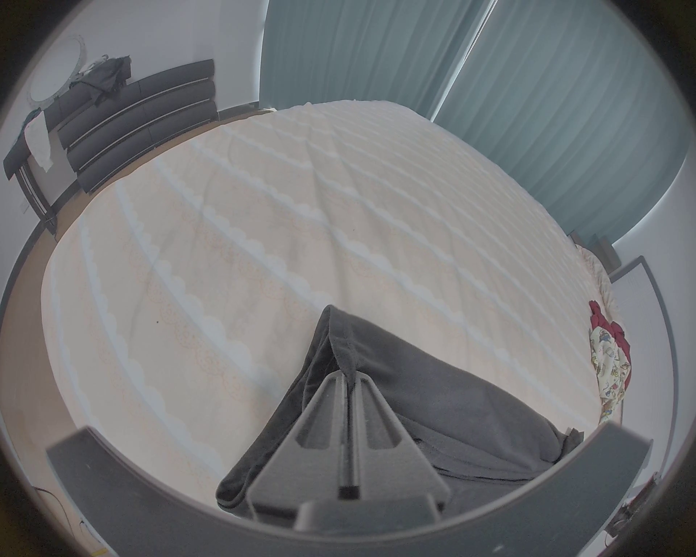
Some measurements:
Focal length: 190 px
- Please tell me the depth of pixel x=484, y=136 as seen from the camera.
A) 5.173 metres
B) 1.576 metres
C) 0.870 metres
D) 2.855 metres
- C
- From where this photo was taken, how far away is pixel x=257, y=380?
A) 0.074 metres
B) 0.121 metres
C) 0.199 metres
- B
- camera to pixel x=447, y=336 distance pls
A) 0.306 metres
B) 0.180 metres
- B
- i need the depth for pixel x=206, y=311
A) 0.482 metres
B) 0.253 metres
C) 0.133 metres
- C
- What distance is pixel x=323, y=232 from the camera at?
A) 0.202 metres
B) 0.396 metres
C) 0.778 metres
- A
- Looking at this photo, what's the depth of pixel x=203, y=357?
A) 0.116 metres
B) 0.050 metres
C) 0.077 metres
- A
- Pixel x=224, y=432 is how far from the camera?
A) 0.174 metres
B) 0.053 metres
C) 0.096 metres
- C
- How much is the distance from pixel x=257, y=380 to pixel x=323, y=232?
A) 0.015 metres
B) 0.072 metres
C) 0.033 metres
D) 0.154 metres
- D
